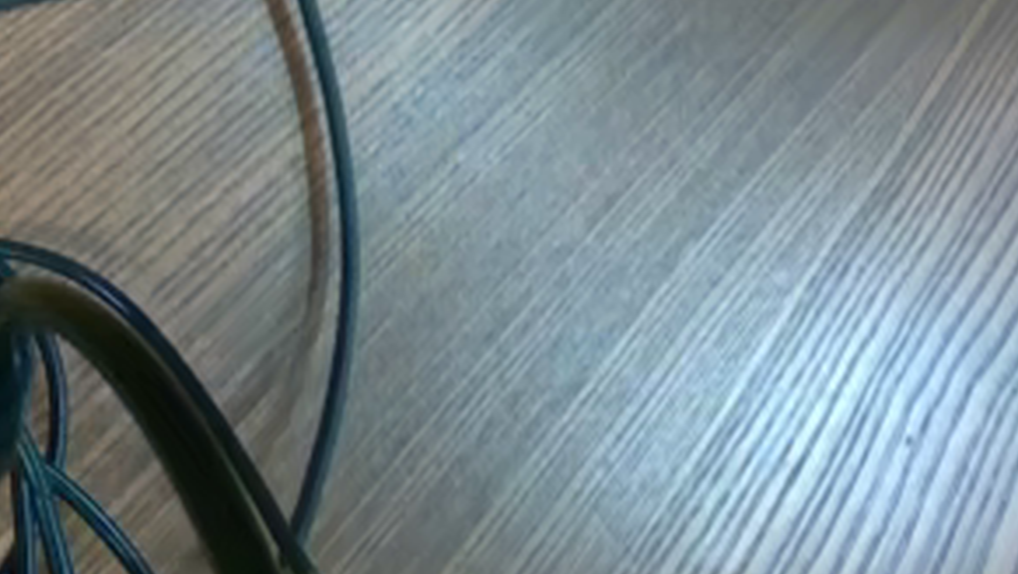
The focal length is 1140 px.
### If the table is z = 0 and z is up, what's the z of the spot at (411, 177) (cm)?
0.0cm.

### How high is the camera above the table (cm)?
22.5cm.

